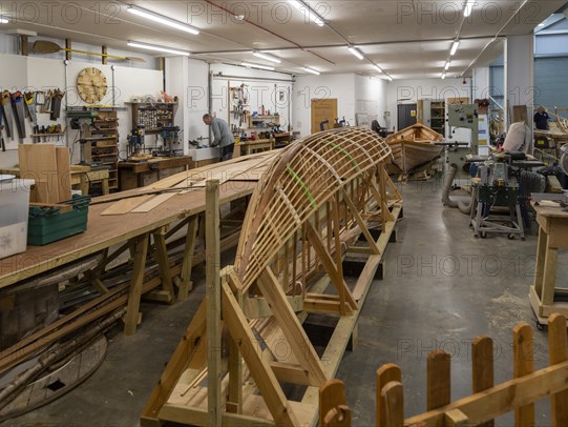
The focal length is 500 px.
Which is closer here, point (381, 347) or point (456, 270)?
point (381, 347)

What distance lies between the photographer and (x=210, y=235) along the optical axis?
2.15m

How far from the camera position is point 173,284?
4.64 meters

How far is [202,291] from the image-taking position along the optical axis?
478cm

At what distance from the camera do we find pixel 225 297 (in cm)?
224

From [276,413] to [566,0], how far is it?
24.2 ft

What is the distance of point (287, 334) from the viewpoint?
8.56 ft

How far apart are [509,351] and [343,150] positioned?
2.11 metres

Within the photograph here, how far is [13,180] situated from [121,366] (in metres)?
1.43

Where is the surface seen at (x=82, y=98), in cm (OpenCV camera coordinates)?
(-356, -203, 886)

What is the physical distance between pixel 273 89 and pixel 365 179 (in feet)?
37.1

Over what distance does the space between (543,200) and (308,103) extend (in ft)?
47.1

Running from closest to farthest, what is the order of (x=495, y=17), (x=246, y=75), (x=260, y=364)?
(x=260, y=364) < (x=495, y=17) < (x=246, y=75)

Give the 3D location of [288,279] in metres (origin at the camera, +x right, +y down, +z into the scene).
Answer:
(0.03, 0.47, 3.58)

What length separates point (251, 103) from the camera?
14.8 metres

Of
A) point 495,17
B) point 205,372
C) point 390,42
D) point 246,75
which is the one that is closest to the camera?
point 205,372

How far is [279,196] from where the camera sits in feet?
9.99

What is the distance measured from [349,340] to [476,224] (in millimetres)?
4024

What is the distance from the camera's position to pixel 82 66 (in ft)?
29.1

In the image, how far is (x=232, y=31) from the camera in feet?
29.4

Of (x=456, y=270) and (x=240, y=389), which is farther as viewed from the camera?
(x=456, y=270)

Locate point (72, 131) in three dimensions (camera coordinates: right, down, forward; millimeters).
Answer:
(-3664, -1414, 8708)

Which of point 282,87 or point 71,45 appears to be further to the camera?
point 282,87
